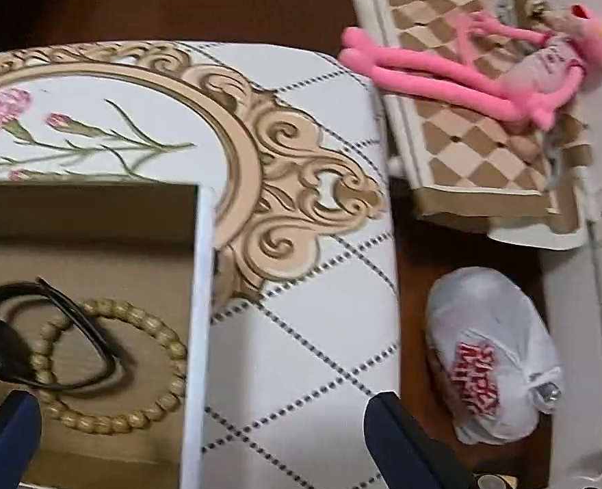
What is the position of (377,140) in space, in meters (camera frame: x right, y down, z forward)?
(0.053, -0.068, 0.273)

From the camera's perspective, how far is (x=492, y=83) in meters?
0.629

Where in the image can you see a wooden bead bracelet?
(135, 416)

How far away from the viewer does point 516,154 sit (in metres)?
0.603

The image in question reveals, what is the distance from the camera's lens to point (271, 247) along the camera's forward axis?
229 mm

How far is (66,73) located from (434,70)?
0.551 meters

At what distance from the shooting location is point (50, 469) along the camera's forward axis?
13.2 cm

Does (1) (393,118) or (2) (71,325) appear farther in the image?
(1) (393,118)

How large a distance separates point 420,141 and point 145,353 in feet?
1.657

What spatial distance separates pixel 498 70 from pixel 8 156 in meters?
0.762

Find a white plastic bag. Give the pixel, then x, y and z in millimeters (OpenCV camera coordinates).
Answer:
(488, 353), at (274, 146, 548)

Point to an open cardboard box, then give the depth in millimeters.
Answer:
[197, 307], 140 millimeters

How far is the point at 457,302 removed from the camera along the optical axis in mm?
639

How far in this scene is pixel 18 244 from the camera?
195mm

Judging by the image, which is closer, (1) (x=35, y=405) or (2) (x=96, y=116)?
(1) (x=35, y=405)

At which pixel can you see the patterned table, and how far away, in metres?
[308, 361], 0.213 metres

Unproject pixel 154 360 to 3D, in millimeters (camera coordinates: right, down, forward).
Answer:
(-71, 58, 194)

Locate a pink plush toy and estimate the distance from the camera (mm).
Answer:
(491, 61), 673 mm

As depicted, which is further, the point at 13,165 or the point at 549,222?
the point at 549,222

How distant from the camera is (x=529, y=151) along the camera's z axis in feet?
2.069

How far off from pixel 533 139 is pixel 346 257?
1.966ft

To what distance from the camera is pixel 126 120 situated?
23.8cm
